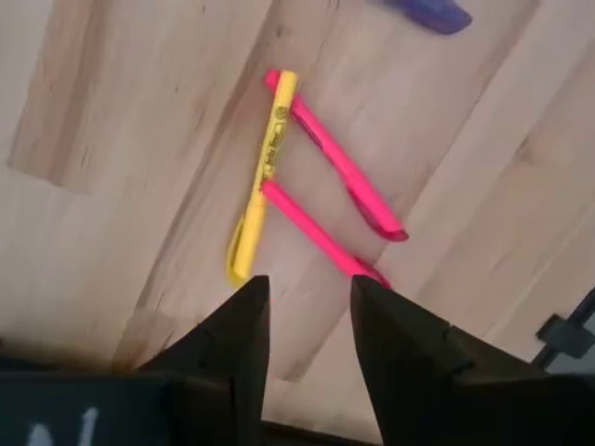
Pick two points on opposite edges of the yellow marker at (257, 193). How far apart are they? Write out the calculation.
True size ~ 13.2 cm
Endpoints: (233, 283), (291, 72)
Size in the image = sqrt((291 - 233)**2 + (283 - 72)**2) = 219 px
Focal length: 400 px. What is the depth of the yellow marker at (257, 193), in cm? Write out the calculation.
Depth = focal length * true size / size in the image = 400 * 13.2 / 219 = 24.1 cm
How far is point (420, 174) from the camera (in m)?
0.26
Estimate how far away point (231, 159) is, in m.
0.23
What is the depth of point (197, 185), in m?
0.24
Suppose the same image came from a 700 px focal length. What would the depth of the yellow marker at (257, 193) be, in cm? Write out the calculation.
Depth = focal length * true size / size in the image = 700 * 13.2 / 219 = 42.2 cm
